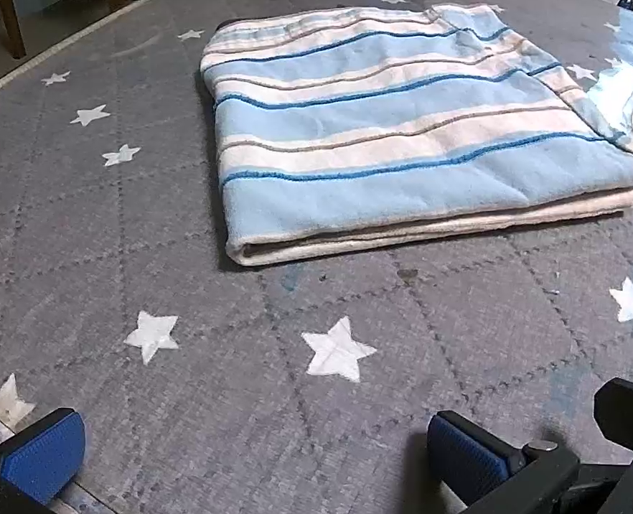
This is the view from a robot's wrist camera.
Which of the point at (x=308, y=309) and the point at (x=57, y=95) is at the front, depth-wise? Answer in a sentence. Comparing the point at (x=308, y=309) and the point at (x=57, y=95), the smaller distance from the camera belongs to the point at (x=308, y=309).
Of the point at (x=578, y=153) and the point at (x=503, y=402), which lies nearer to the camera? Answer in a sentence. Between the point at (x=578, y=153) and the point at (x=503, y=402), the lens is nearest to the point at (x=503, y=402).
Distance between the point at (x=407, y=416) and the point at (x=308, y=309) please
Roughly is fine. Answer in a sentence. The distance from the point at (x=407, y=416) to the point at (x=308, y=309) is 2 inches.
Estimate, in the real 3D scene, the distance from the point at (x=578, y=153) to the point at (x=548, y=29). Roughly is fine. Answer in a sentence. Taking depth into account, the point at (x=578, y=153) and the point at (x=548, y=29) are 11 inches apart.
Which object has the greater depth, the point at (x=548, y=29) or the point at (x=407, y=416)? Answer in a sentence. Comparing the point at (x=548, y=29) with the point at (x=407, y=416), the object at greater depth is the point at (x=548, y=29).
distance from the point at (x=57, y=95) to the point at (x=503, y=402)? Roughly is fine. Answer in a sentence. From the point at (x=57, y=95) to the point at (x=503, y=402) it is 13 inches.
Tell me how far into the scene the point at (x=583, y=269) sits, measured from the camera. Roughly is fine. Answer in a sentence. The range from the camera to the point at (x=583, y=269) is 8 inches.
